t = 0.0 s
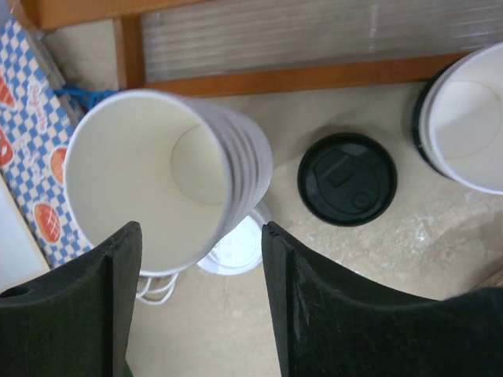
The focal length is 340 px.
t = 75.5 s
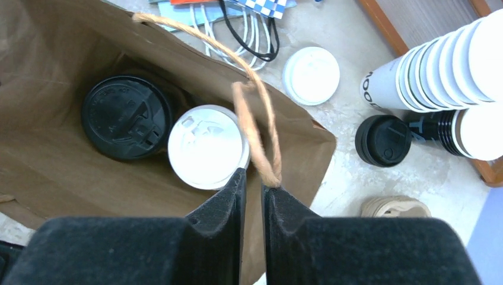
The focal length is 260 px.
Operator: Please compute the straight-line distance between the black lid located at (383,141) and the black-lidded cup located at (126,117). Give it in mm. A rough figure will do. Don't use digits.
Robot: Three hundred seventy-two millimetres.
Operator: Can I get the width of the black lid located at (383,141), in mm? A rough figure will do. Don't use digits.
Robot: Ninety millimetres.
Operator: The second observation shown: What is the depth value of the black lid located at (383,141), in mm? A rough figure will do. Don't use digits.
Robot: Four hundred fifteen millimetres.
